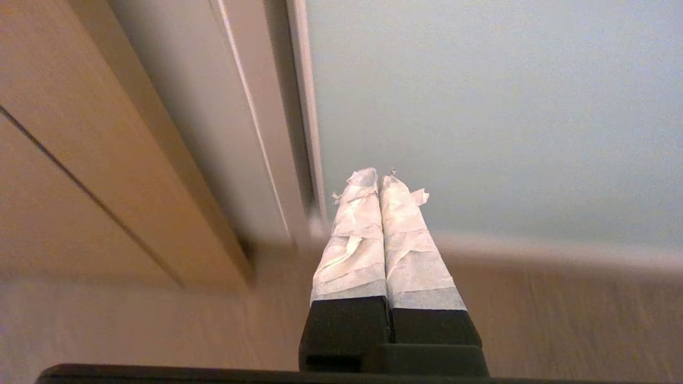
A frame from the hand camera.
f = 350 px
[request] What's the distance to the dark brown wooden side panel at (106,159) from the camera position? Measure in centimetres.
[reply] 43.4 centimetres.
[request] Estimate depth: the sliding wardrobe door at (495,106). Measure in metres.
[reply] 0.475 metres.
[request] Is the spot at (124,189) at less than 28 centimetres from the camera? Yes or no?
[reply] No.
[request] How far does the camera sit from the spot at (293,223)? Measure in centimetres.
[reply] 75.2 centimetres.
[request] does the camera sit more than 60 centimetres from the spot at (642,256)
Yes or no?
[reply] Yes.
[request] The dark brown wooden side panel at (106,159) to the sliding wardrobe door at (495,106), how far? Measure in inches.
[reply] 20.2 inches.
